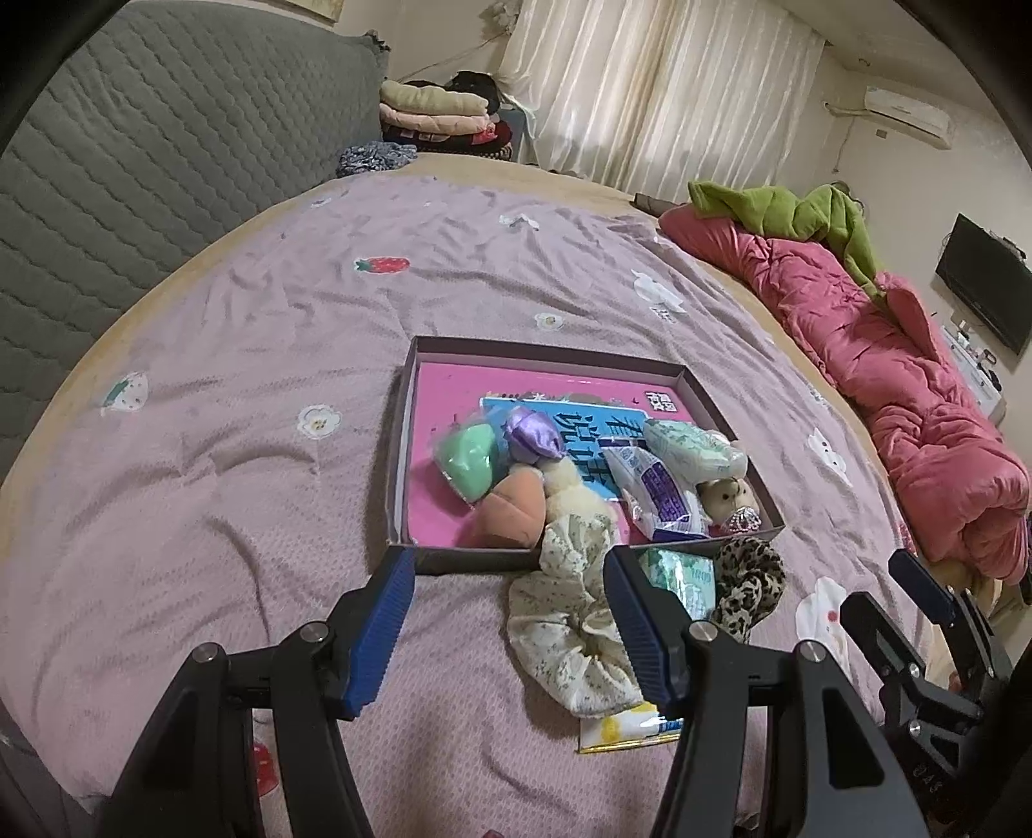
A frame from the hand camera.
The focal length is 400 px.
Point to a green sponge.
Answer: (469, 457)
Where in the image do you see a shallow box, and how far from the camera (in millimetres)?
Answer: (413, 361), 348 mm
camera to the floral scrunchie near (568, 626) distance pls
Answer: 203 mm
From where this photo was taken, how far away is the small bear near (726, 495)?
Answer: 277 mm
